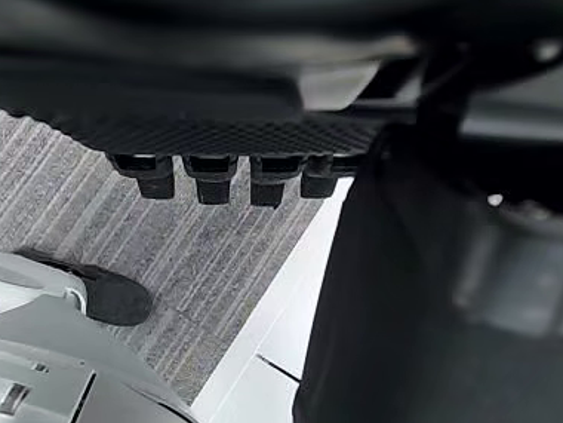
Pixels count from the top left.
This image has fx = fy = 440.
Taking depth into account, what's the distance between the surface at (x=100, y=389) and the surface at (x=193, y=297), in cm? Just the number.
54

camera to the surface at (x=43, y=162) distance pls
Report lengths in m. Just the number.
0.57

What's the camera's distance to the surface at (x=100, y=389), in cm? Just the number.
11

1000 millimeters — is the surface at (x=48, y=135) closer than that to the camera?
yep

